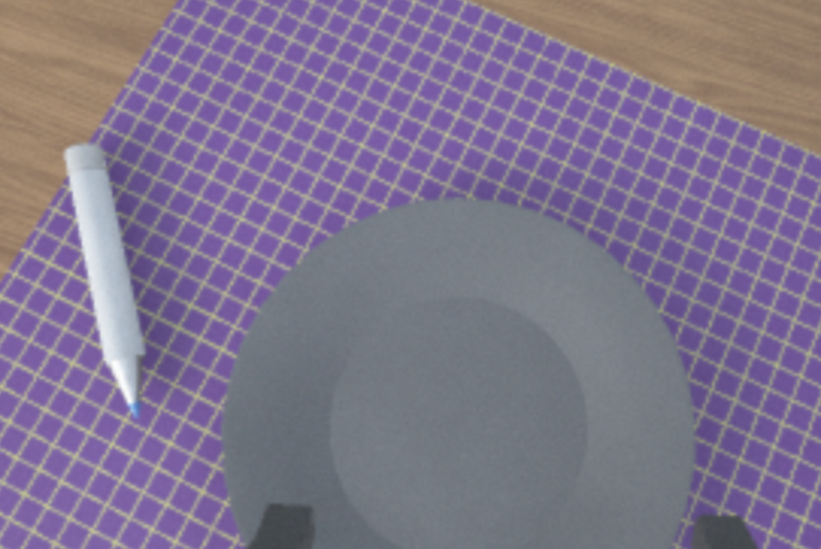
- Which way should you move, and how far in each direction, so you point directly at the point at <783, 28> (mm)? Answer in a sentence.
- To point right at the point at <783, 28>, I need to shift 176 mm right and 76 mm up.
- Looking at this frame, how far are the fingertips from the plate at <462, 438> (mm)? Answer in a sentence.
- The distance separating the plate from the fingertips is 230 mm.
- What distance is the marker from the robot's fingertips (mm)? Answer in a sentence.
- The Euclidean distance from the gripper fingertips to the marker is 301 mm.
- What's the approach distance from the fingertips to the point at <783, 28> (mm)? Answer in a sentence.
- Along the tool axis, the point at <783, 28> sits beyond the tool tip by 331 mm.
